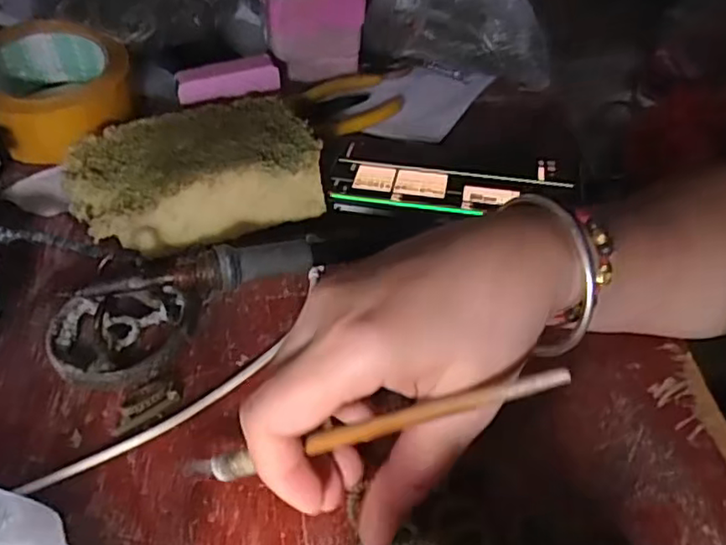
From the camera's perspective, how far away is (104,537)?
25.4cm

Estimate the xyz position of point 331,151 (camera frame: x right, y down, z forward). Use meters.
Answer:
(-0.023, -0.087, 0.452)

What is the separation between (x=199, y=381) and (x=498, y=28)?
1.157ft

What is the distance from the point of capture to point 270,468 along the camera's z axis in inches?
8.56

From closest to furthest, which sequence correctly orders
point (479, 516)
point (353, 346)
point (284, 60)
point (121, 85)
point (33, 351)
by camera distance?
point (353, 346) → point (479, 516) → point (33, 351) → point (121, 85) → point (284, 60)

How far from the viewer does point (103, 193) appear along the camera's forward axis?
0.345 meters

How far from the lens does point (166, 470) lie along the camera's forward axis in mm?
272

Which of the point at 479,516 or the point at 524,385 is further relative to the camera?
the point at 479,516

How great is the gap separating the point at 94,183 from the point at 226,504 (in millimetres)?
195

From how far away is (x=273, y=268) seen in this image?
32.1 centimetres

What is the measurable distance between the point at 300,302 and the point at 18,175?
0.735 ft

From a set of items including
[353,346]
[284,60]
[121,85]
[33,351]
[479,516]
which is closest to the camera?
[353,346]

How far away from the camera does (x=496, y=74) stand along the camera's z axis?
0.511 meters

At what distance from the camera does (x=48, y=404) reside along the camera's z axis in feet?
0.970

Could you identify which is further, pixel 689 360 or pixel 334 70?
pixel 334 70

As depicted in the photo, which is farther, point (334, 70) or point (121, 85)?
point (334, 70)

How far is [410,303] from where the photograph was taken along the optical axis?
207 millimetres

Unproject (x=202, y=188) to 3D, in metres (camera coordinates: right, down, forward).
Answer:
(-0.087, -0.046, 0.339)

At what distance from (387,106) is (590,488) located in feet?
1.032

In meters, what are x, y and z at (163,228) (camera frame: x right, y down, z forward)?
(-0.110, -0.024, 0.345)

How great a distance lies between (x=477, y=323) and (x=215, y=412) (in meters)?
0.144

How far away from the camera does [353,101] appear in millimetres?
479

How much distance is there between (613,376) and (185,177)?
24.5 centimetres
